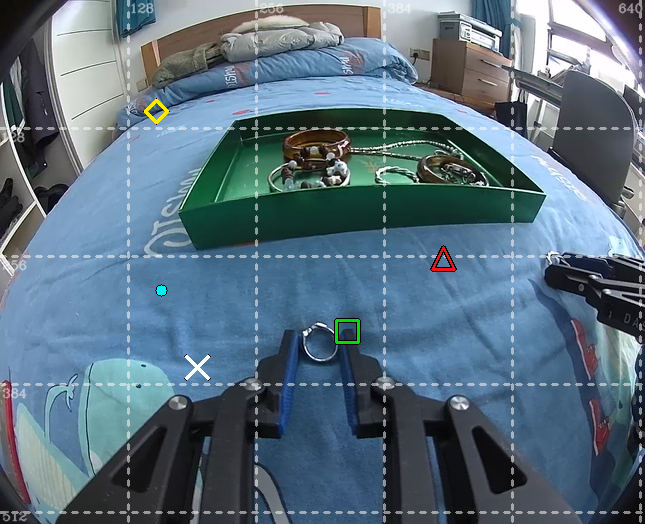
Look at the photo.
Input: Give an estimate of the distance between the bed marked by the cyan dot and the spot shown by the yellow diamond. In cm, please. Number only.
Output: 122.3
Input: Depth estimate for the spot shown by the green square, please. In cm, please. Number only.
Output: 11.3
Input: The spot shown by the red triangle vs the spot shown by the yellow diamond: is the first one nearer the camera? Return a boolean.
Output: True
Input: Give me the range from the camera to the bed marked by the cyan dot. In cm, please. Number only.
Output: 14.0
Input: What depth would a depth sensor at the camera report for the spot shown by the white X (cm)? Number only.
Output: 11.1
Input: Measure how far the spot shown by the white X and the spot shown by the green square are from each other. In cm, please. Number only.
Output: 8.0
